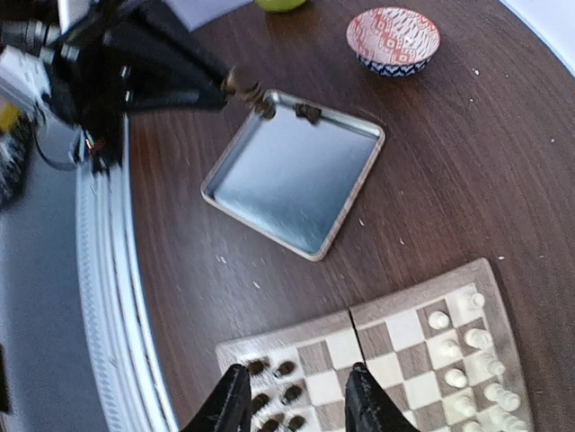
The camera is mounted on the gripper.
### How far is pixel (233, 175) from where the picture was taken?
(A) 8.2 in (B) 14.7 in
(B) 14.7 in

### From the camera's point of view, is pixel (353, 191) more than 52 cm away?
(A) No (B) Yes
(A) No

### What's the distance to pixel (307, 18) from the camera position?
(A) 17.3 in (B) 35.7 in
(A) 17.3 in

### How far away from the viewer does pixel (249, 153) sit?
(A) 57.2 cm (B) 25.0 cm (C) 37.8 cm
(C) 37.8 cm

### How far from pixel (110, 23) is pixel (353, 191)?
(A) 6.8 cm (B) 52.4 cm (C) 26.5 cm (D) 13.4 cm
(C) 26.5 cm

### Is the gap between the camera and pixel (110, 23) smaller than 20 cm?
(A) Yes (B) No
(A) Yes

